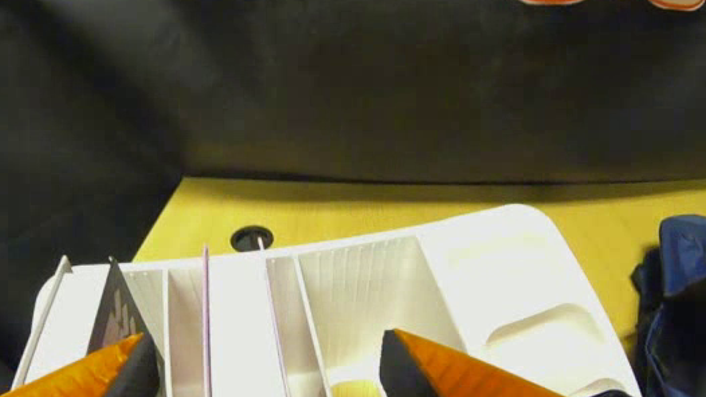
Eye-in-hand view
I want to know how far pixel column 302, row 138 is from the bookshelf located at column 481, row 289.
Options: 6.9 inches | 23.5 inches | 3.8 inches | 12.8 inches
12.8 inches
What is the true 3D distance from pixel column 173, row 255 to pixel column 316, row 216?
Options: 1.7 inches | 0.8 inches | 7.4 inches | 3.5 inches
7.4 inches
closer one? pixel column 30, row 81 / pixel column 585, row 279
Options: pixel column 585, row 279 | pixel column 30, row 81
pixel column 585, row 279
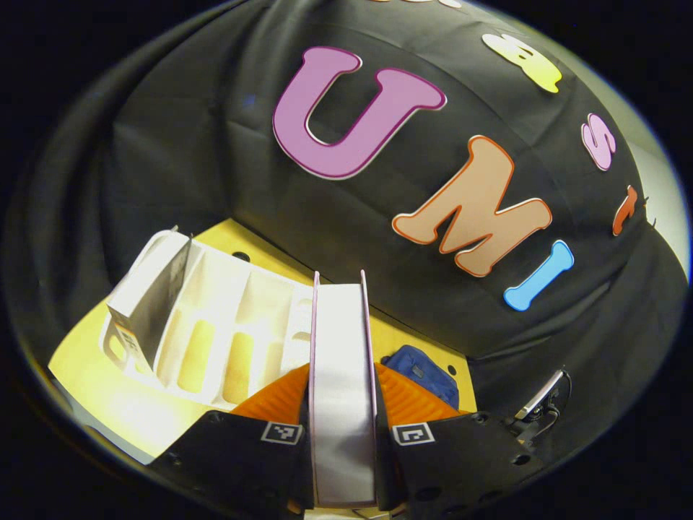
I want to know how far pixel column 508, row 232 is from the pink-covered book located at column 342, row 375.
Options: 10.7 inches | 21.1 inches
21.1 inches
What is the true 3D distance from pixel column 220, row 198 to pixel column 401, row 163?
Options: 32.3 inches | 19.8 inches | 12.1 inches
19.8 inches
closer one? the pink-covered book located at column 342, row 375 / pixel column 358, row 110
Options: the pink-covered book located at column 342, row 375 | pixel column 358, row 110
the pink-covered book located at column 342, row 375
